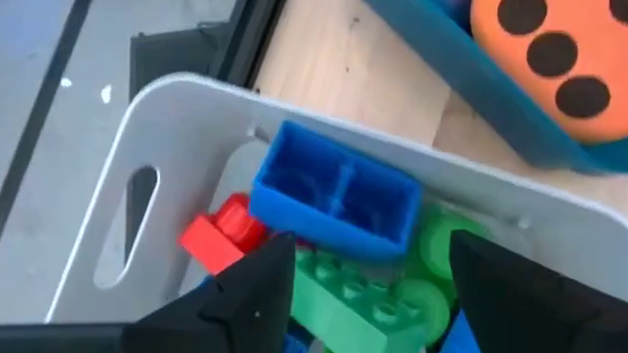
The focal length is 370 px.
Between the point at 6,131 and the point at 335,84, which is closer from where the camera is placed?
the point at 335,84

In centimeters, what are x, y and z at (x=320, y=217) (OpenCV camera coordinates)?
(0.3, 1.6, 14.6)

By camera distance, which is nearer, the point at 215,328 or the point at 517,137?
the point at 215,328

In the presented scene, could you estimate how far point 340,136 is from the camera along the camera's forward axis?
14.1 cm

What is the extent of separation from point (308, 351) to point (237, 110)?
11.4 centimetres

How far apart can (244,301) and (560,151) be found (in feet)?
0.419

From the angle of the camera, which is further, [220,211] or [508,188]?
[220,211]

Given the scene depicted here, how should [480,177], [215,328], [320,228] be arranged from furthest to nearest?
[320,228] → [480,177] → [215,328]

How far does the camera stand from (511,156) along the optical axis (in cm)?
18.9

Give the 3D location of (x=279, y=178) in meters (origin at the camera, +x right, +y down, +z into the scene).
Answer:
(-0.014, 0.001, 0.156)

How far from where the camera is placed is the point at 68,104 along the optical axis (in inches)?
51.67

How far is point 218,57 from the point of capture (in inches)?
8.44

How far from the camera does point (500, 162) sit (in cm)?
19.0

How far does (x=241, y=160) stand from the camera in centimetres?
22.0

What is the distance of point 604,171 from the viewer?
12.4 centimetres

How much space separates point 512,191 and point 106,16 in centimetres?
153.7

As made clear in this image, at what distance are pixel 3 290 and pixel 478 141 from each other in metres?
1.628

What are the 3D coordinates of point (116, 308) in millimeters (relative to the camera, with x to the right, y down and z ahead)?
(-89, 59, 169)

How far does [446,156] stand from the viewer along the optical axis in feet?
0.393

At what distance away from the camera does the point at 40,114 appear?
133.6 centimetres

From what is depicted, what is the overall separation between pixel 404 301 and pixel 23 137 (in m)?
1.603

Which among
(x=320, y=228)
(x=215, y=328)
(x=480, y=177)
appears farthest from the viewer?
(x=320, y=228)

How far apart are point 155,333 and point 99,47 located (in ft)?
5.023
